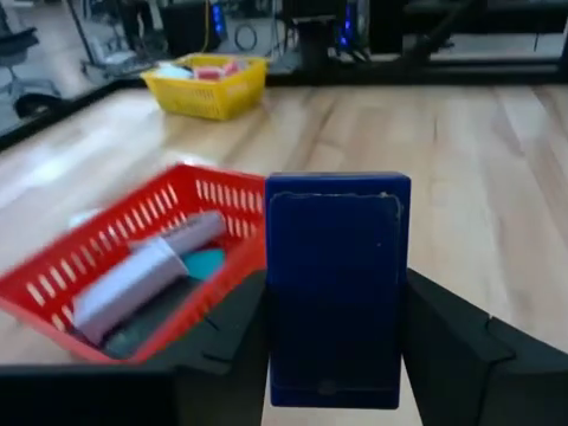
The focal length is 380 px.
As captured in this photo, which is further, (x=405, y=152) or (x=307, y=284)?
(x=405, y=152)

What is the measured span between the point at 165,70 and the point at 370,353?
53.8cm

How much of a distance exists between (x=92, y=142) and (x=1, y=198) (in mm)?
136

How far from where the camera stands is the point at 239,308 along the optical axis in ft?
0.260

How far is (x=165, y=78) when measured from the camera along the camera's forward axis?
1.713ft

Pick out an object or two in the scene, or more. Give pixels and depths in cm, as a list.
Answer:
- dark blue block (336, 301): 9.0 cm

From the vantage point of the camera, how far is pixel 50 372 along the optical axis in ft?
0.116

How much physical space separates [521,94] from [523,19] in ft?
0.973

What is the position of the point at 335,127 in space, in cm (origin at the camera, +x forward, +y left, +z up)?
(46.8, -6.4, 10.5)

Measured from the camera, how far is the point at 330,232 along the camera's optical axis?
0.289 ft

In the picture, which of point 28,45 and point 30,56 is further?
point 30,56

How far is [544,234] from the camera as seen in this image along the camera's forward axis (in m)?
0.270

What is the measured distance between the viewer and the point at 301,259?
3.53 inches

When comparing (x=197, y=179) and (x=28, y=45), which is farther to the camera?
(x=28, y=45)

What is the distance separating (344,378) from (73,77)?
4.925m

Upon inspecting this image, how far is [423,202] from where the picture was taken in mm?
319

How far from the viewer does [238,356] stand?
6.1 cm

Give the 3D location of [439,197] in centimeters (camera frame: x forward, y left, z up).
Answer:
(32.5, -13.5, 1.4)
